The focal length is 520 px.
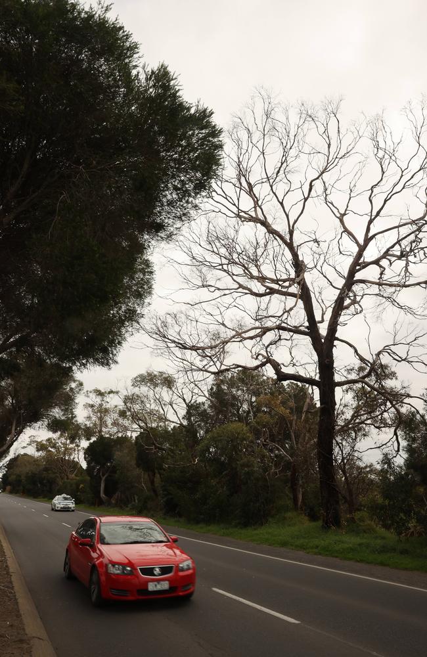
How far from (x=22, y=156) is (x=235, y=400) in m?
22.3

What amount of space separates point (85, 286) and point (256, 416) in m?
19.3

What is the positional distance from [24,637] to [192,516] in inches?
872

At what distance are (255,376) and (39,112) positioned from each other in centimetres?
2104

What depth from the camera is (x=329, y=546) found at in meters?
15.5

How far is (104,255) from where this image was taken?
31.6ft

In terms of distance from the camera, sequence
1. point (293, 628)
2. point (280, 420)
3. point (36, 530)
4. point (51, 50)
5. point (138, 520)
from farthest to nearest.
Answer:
point (280, 420) → point (36, 530) → point (138, 520) → point (51, 50) → point (293, 628)

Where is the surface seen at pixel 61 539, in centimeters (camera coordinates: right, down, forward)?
(-550, 764, 1867)

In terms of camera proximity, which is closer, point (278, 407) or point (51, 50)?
point (51, 50)

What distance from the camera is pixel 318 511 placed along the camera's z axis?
22.0 m

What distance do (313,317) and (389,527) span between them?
7700mm

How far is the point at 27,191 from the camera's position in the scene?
9.12 metres

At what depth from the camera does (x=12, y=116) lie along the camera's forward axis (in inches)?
314

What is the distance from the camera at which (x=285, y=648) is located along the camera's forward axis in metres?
5.87

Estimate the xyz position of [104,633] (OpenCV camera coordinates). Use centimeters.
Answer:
(-138, 386, 654)

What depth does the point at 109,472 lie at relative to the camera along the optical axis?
48625 mm

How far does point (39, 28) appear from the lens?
25.3ft

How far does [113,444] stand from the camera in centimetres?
4856

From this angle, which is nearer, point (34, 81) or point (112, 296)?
point (34, 81)

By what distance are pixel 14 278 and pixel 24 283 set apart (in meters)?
0.31

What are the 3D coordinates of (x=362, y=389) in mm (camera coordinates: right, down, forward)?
(6625, 2735, 22969)

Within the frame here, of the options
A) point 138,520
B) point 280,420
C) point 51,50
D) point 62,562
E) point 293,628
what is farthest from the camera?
point 280,420

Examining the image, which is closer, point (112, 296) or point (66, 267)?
point (66, 267)
